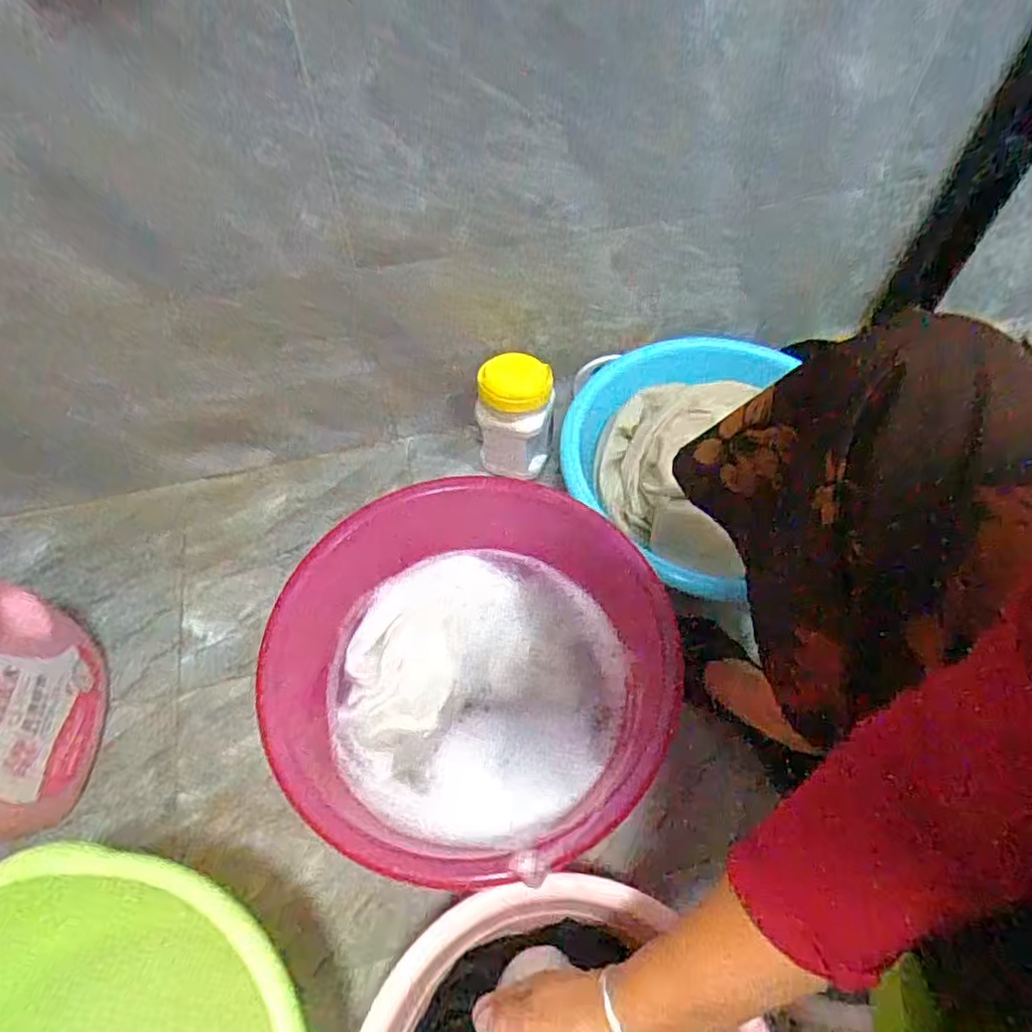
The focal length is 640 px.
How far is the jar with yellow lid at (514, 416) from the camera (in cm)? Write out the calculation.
Edge pixels: (516, 351), (512, 478)
Physical size ~ 16.3 cm
Size in the image = sqrt((516 - 512)**2 + (478 - 351)**2) = 127 px
Distance = focal length * physical size / size in the image = 640 * 16.3 / 127 = 82.1 cm
